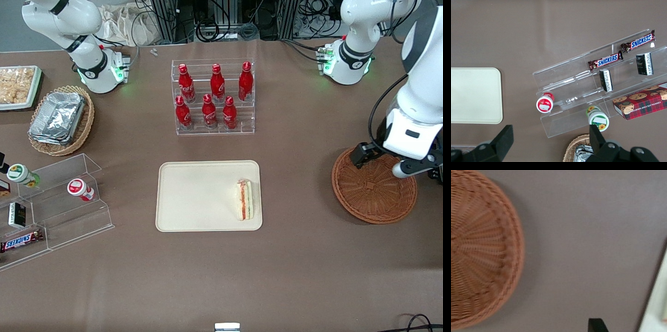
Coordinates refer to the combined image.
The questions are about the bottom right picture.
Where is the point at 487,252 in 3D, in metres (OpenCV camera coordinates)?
(-0.133, 0.003, 0.534)

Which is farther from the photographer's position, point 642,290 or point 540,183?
point 642,290

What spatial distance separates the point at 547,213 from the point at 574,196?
0.060 metres

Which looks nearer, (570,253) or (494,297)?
(494,297)

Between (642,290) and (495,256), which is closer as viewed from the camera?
(495,256)

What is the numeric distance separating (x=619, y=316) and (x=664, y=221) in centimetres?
20.1

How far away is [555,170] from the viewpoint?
52.9 cm

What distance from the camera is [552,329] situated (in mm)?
579

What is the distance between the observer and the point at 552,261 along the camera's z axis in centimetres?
55.7

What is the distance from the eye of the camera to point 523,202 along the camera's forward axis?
0.536m

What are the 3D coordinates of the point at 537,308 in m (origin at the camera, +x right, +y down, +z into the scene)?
(-0.043, 0.111, 0.571)

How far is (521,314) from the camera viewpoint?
1.874ft

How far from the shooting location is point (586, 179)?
0.534 metres

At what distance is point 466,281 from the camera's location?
0.542 metres

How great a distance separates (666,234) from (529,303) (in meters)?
0.292

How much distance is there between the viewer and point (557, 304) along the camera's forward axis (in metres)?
0.571

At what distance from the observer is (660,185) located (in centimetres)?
54.2

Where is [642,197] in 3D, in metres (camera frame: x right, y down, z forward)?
(0.156, -0.101, 0.545)

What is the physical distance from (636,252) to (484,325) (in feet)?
1.073

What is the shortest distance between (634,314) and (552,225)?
23.8 cm

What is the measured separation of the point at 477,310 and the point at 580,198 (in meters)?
0.279
